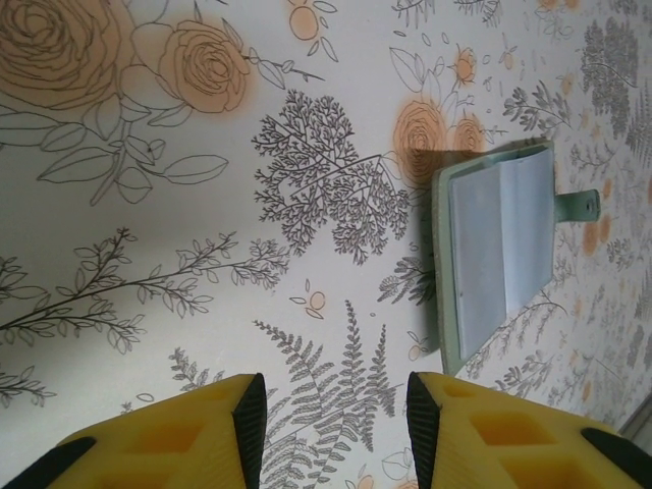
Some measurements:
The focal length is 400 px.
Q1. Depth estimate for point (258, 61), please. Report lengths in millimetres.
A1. Roughly 130 mm from the viewpoint.

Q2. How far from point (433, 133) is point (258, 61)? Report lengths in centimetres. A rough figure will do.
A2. 10 cm or so.

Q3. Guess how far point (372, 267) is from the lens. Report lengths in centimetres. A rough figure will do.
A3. I'd estimate 18 cm.

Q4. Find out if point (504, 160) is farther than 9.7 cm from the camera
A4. Yes.

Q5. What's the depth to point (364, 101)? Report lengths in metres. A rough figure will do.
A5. Maybe 0.16 m.

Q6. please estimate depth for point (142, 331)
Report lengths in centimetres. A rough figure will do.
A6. 12 cm.

